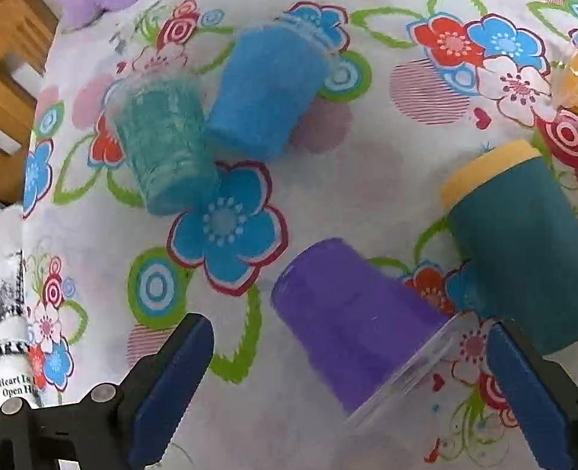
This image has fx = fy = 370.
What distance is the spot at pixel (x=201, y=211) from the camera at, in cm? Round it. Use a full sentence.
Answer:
The range from the camera to the spot at pixel (x=201, y=211) is 25 cm.
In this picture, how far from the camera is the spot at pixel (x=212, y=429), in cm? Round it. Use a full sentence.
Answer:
From where the picture was taken, the spot at pixel (x=212, y=429) is about 21 cm away.
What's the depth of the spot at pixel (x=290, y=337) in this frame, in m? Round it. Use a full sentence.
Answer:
Relative to the camera, the spot at pixel (x=290, y=337) sits at a depth of 0.21 m.
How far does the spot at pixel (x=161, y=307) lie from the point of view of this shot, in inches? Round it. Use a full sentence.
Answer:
The spot at pixel (x=161, y=307) is at a depth of 9 in.
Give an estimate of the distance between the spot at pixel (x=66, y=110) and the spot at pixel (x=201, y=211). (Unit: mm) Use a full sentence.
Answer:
Taking depth into account, the spot at pixel (x=66, y=110) and the spot at pixel (x=201, y=211) are 227 mm apart.
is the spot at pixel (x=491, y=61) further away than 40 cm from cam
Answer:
no
